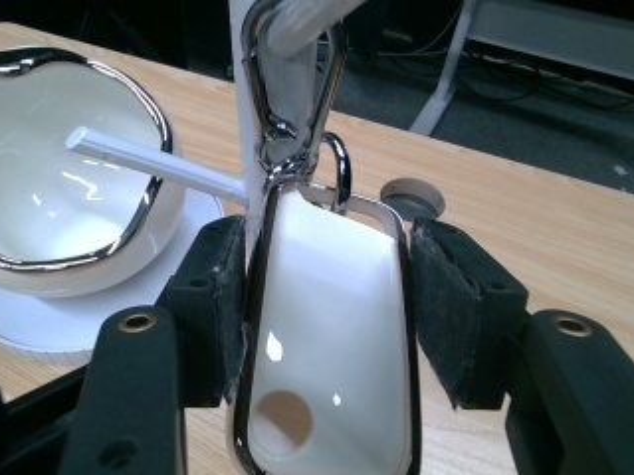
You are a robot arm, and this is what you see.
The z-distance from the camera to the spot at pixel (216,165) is 0.4 metres.
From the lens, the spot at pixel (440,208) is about 0.3 metres away.
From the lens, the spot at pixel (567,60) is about 1.4 metres away.
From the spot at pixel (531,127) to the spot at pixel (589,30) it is 0.4 metres.
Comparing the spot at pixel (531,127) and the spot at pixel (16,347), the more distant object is the spot at pixel (531,127).
